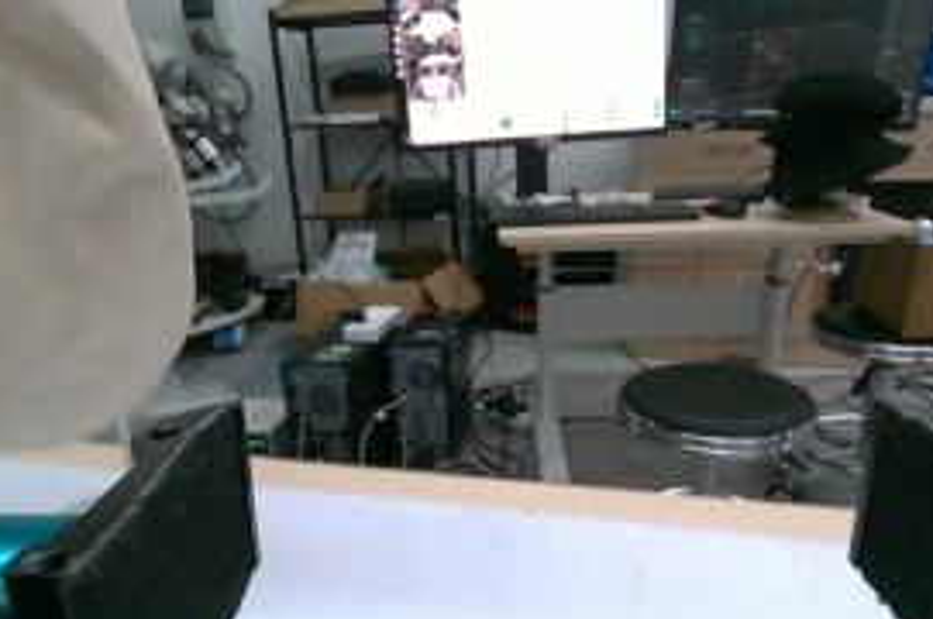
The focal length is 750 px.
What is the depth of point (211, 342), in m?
3.052
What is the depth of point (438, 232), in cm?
321.9
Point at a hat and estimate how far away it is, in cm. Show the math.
Pixel: (838, 104)
Edge pixels: (820, 74), (841, 186)
Span in the image = √((841 − 820)² + (186 − 74)²) = 114 px
True span ≈ 21.1 cm
Distance = focal length × true span ÷ span in the image = 750 × 21.1 ÷ 114 = 138.8 cm
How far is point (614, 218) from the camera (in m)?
1.537
